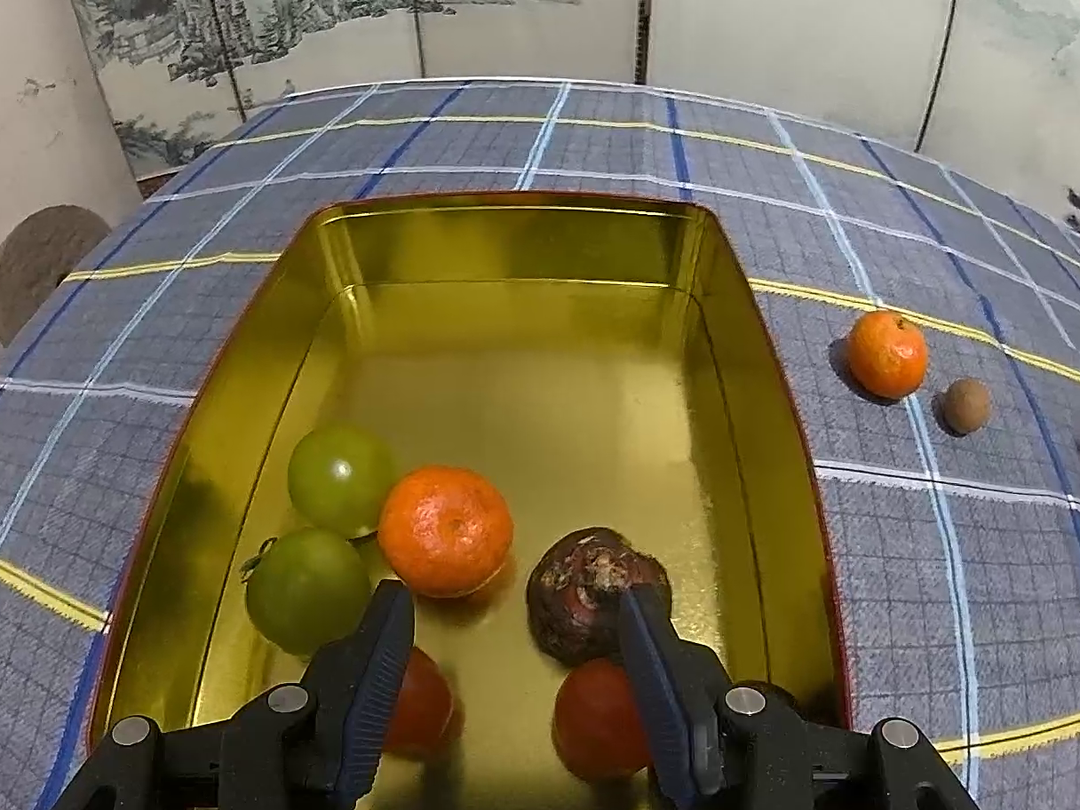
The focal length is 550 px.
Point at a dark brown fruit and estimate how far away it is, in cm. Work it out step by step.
Pixel: (577, 582)
Opposite edges: (535, 640), (640, 552)
Span in pixels = sqrt((640 - 535)**2 + (640 - 552)**2) = 137 px
True span ~ 3.7 cm
Depth = focal length * true span / span in pixels = 550 * 3.7 / 137 = 14.9 cm
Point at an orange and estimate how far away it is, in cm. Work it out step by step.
Pixel: (444, 530)
Opposite edges: (402, 479), (487, 581)
Span in pixels = sqrt((487 - 402)**2 + (581 - 479)**2) = 133 px
True span ~ 3.7 cm
Depth = focal length * true span / span in pixels = 550 * 3.7 / 133 = 15.3 cm
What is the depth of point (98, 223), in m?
1.107
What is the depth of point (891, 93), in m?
0.571
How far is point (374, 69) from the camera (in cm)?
92.9
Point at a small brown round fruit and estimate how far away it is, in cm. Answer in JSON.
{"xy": [966, 398], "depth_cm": 17.9}
